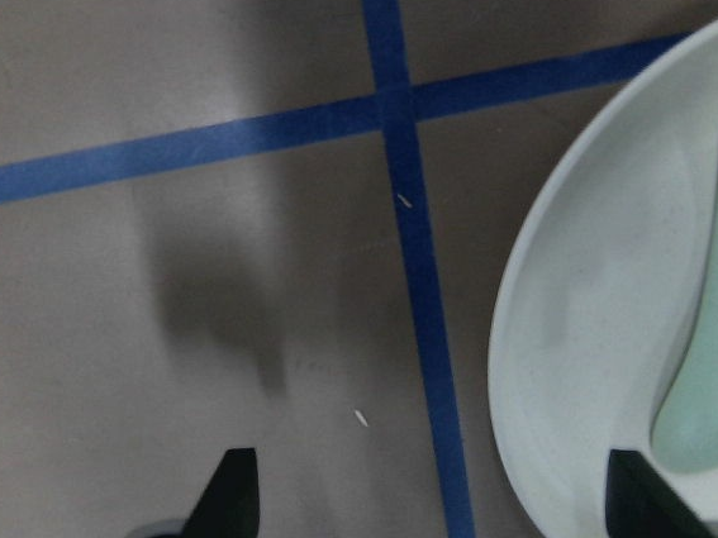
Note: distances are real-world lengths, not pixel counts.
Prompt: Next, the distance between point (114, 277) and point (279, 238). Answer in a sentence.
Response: They're about 0.052 m apart.

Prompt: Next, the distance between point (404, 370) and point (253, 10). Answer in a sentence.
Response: They're about 0.121 m apart.

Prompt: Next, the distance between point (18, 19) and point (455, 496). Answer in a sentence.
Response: They're about 0.207 m apart.

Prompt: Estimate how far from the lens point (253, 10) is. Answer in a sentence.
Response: It's 0.166 m away.

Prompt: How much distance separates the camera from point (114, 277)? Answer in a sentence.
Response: I'd estimate 0.186 m.

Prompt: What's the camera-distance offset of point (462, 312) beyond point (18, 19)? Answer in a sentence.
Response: Point (462, 312) is 0.034 m farther back.

